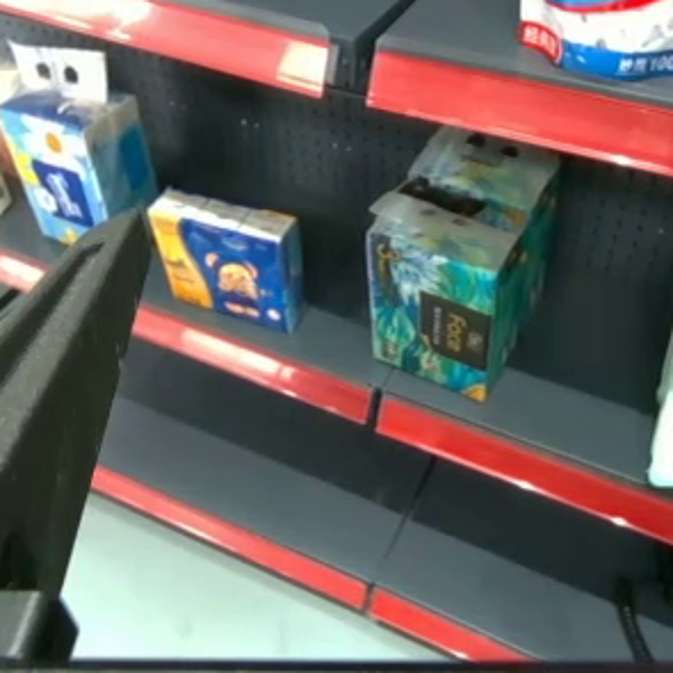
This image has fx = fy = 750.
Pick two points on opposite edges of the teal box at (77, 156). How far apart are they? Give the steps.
Actual span ≈ 15.2 cm
Edges: (22, 177), (141, 132)
Span in pixels = √((141 - 22)² + (177 - 132)²) = 127 px
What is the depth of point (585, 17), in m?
0.466
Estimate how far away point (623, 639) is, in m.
0.940
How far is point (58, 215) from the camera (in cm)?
89.9
